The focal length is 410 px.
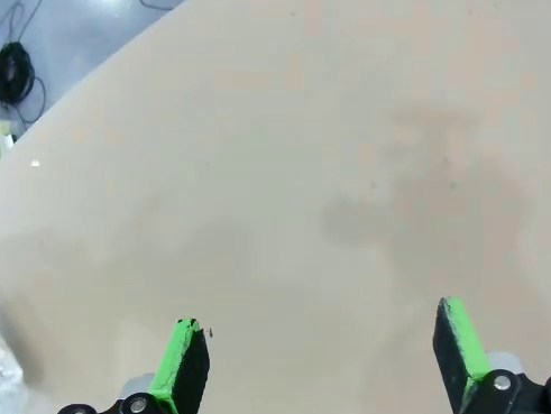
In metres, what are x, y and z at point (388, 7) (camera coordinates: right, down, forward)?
(0.130, -0.224, 0.413)

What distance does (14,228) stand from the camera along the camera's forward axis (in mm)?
632

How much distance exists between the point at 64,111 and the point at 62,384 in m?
0.468

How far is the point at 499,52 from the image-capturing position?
0.374 meters

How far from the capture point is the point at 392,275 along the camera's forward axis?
42.0 cm

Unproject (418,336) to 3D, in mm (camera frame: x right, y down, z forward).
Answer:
(156, 137, 410)

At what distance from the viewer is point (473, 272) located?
391 mm

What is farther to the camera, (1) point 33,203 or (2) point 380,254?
(1) point 33,203

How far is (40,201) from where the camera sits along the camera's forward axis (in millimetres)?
603

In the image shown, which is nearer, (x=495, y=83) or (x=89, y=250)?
(x=495, y=83)

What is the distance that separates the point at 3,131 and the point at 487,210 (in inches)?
89.38

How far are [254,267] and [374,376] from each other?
0.616 ft

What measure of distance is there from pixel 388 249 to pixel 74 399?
573mm

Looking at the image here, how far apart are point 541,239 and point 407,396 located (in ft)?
0.738

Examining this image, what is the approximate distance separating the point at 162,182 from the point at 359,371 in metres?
0.337

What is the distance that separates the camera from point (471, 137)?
390 mm

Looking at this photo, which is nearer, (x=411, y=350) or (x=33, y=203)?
(x=411, y=350)

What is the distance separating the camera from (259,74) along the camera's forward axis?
46.6cm

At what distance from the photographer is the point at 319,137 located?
17.50 inches

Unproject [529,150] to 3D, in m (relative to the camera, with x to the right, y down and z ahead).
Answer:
(0.265, -0.061, 0.369)

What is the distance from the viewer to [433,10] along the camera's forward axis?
1.298ft
